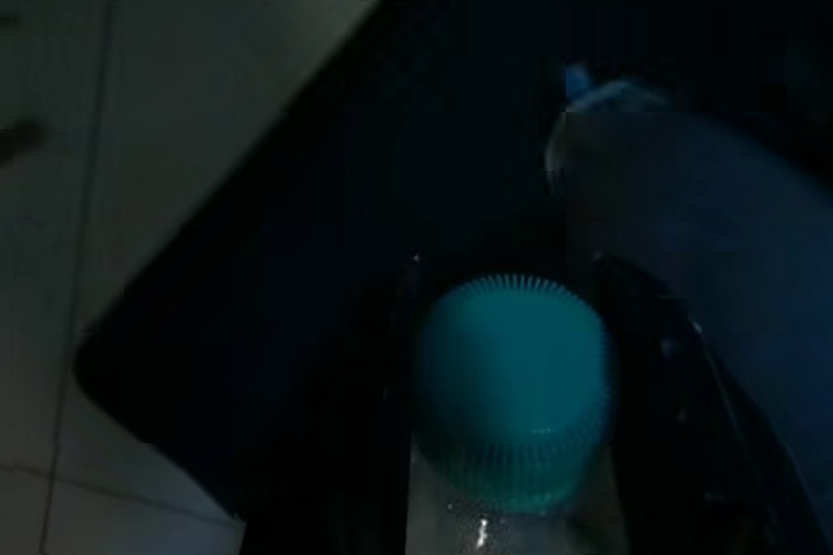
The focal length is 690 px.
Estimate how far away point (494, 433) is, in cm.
8.2
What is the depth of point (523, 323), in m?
0.088
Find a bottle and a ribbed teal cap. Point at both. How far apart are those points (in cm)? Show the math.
Bottle: at (502, 324), depth ≈ 8.8 cm
Ribbed teal cap: at (511, 362), depth ≈ 8.5 cm
Offset in the image plane ≈ 0.4 cm
Depth offset = 8.8 − 8.5 = 0.3 cm
Distance = √(offset in the image plane² + depth offset²) = √(0.4² + 0.3²) = 0.5 cm
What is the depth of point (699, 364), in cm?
8.0
